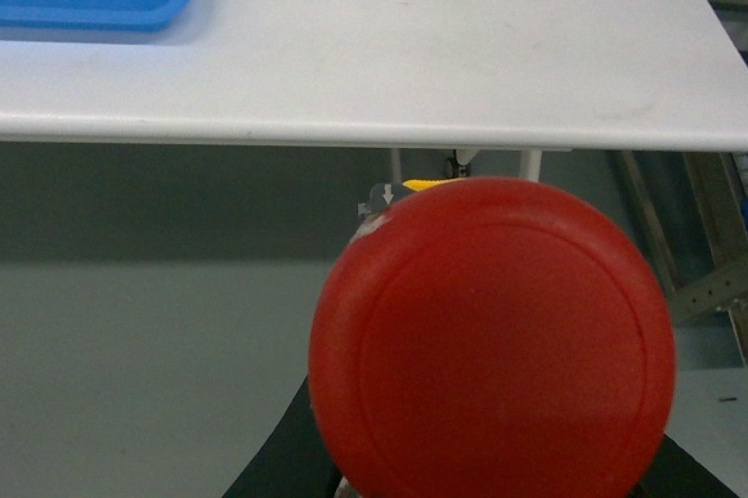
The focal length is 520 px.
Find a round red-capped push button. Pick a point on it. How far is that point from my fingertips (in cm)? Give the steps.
Where the fingertips would meet: pixel (441, 325), depth ≈ 10.0 cm
Round red-capped push button: pixel (493, 342), depth ≈ 5.4 cm
Forward = object depth − fingertip depth = 5.4 − 10.0 = -4.6 cm
Right of the fingertips ≈ 0.1 cm
Down from the fingertips ≈ -0.9 cm
Total distance = √(forward² + right² + down²) = √((-4.6)² + 0.1² + (-0.9)²) = 4.7 cm
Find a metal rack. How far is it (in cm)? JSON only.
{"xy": [730, 254], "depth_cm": 105.1}
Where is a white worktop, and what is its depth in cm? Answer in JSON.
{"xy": [410, 9], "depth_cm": 49.4}
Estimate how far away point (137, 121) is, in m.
0.385
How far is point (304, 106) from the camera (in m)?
0.415
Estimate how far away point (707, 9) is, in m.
0.574
